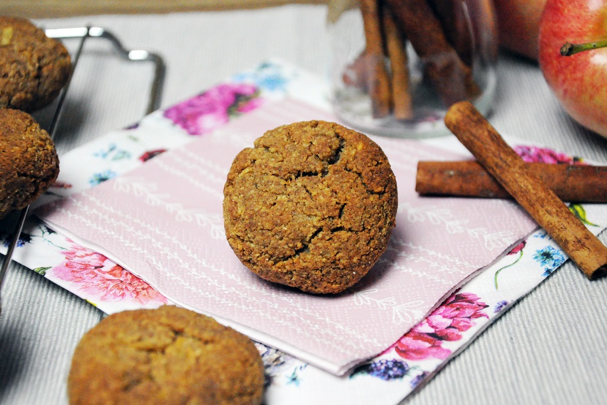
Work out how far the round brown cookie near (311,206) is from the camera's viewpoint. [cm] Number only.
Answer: 30.4
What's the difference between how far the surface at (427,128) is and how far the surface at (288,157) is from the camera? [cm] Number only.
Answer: 9.4
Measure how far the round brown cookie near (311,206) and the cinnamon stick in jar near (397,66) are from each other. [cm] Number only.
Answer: 11.5
